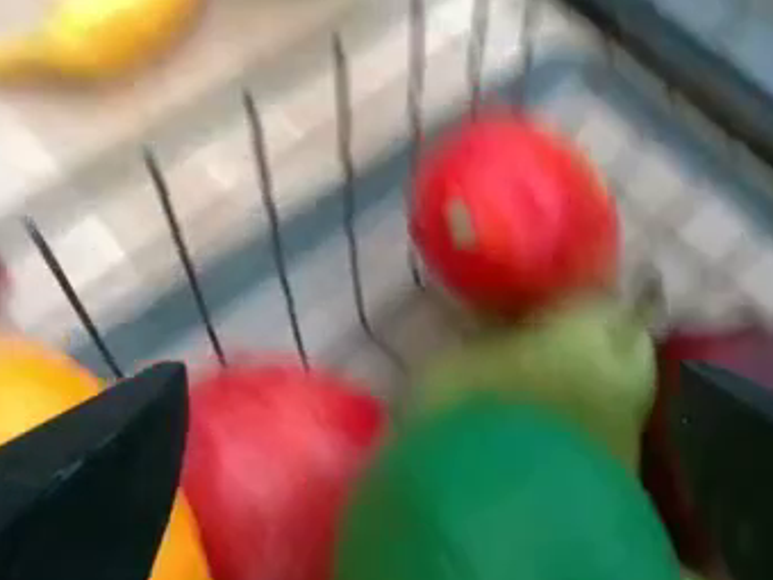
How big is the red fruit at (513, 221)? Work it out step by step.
Physical size ≈ 5.4 cm
Opposite edges: (453, 135), (564, 294)
Size in the image = √((564 - 453)² + (294 - 135)²) = 194 px
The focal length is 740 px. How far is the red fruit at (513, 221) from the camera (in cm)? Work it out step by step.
Distance = focal length × physical size / size in the image = 740 × 5.4 / 194 = 20.6 cm
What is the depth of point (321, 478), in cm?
17.2
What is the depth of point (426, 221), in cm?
20.0
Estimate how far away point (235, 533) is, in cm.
16.2
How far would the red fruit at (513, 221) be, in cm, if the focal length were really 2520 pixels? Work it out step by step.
Distance = focal length × physical size / size in the image = 2520 × 5.4 / 194 = 70.1 cm
